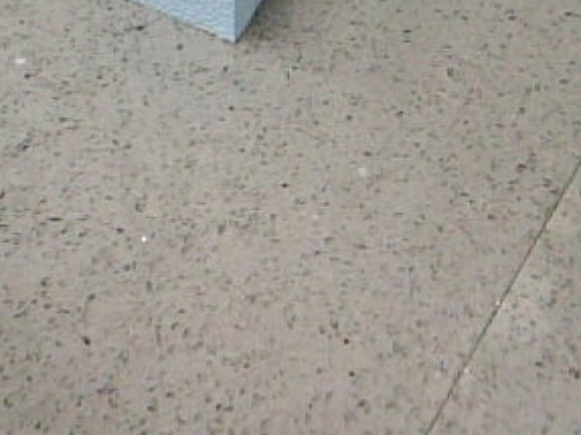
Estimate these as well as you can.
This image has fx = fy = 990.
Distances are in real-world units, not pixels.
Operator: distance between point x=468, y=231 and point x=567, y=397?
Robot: 6.1 cm.
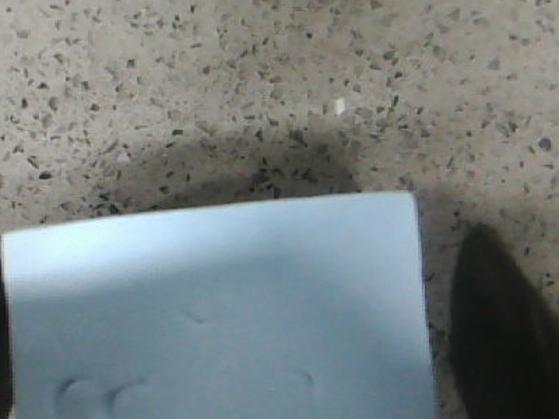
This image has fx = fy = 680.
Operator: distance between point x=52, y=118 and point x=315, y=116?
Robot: 6.0 cm.
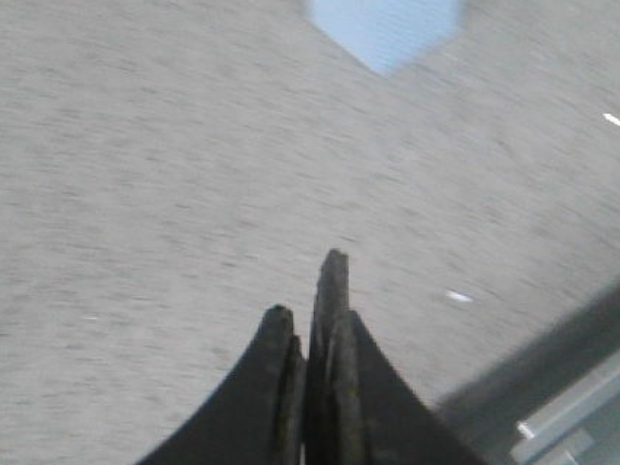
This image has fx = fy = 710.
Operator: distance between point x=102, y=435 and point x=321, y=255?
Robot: 11.7 cm.
